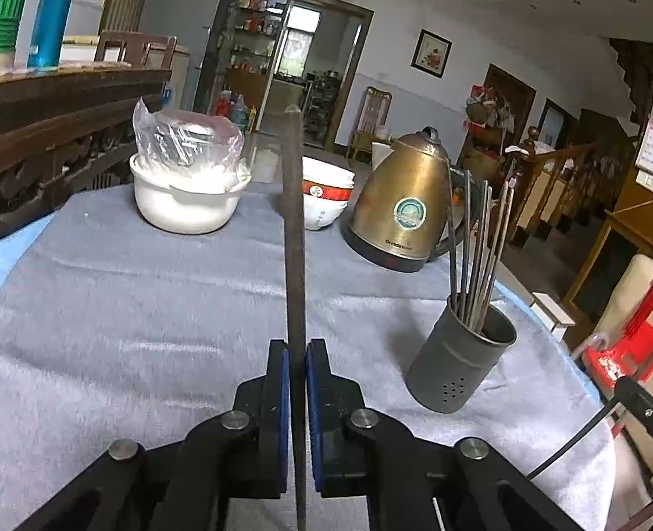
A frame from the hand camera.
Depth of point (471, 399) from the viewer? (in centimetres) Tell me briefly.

About 36.2 centimeters from the camera.

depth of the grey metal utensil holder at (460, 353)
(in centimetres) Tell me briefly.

30.1 centimeters, roughly.

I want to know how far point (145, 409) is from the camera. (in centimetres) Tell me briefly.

Somewhere near 23.2 centimeters.

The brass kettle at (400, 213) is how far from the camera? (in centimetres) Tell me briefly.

Close to 54.7 centimeters.

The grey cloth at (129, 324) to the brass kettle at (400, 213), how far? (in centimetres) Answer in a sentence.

My estimate is 41.3 centimeters.

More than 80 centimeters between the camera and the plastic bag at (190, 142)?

no

